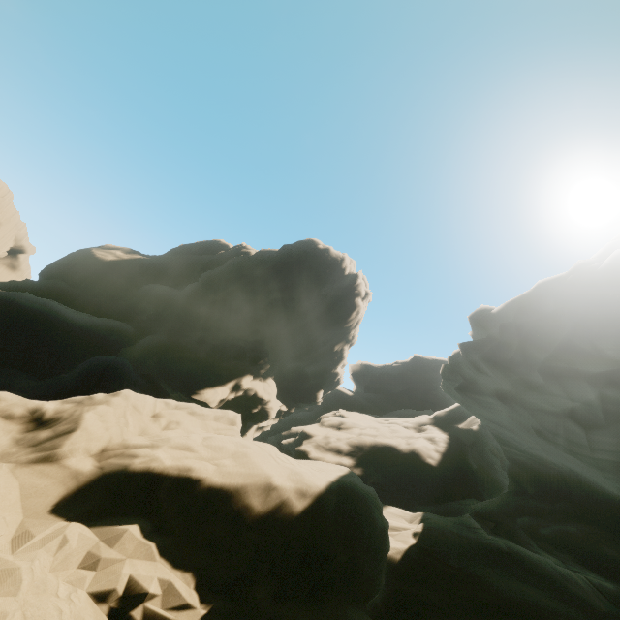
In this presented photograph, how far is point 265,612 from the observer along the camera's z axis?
4848mm

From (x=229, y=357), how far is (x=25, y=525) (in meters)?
24.5

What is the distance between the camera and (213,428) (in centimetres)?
927

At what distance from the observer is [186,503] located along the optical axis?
5.80 m

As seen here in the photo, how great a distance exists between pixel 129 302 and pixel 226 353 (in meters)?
15.8

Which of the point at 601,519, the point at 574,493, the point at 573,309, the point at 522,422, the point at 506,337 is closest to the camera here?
the point at 573,309

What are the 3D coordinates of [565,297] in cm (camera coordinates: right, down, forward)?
(647, -31, 786)

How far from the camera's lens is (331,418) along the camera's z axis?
34.8m

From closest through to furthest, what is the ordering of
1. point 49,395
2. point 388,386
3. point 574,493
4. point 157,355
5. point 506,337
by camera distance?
point 506,337, point 574,493, point 49,395, point 157,355, point 388,386

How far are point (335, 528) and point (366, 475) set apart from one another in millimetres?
22488

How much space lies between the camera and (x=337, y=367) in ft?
153

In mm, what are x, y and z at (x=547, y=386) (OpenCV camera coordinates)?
(6695, 2141, 8727)

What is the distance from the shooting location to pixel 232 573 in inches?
199

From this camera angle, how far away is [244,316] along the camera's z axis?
3381 centimetres

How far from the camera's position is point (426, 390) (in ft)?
191

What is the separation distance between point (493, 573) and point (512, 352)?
1370 centimetres

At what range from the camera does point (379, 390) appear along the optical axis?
64.1 m

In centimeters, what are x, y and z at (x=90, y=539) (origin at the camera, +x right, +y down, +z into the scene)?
(-341, 356, 482)

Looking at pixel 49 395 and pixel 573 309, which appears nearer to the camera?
pixel 573 309

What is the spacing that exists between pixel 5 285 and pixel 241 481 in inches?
1696

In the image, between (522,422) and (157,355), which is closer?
(522,422)

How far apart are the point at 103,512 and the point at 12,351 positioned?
23.9 metres

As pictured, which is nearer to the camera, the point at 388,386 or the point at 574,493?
the point at 574,493
